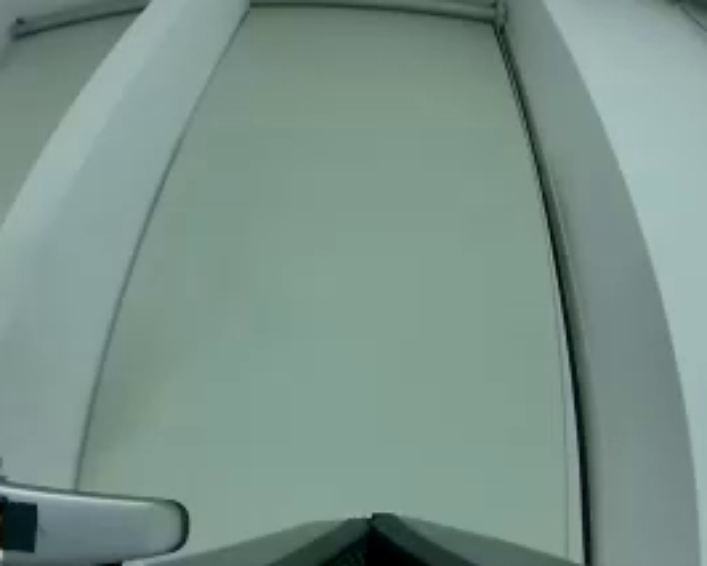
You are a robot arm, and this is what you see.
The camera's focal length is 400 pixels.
Q: Please tell me the depth of point column 248, row 259 as seen from the camera.
A: From the viewpoint of this photo, point column 248, row 259 is 66.4 cm away.
Q: Is point column 564, row 522 set back farther from the camera than the blind at column 325, row 275? Answer yes or no.
A: No
Q: Farther one, point column 136, row 208 or point column 256, row 383?
A: Comparing point column 136, row 208 with point column 256, row 383, the object at greater depth is point column 136, row 208.
Q: What distance is point column 147, row 115 from the camera at?
A: Point column 147, row 115 sits 70.4 cm from the camera.
Q: camera to point column 338, row 192 distance pls
A: From the lens, point column 338, row 192 is about 73.8 cm away.
Q: How far away from the viewer does point column 586, row 304 sit?
A: The camera sees point column 586, row 304 at a depth of 61.0 cm.
Q: I'm wondering how far point column 586, row 304 is from the blind at column 325, row 275.
A: Going straight from the blind at column 325, row 275 to point column 586, row 304 covers 43.7 cm.
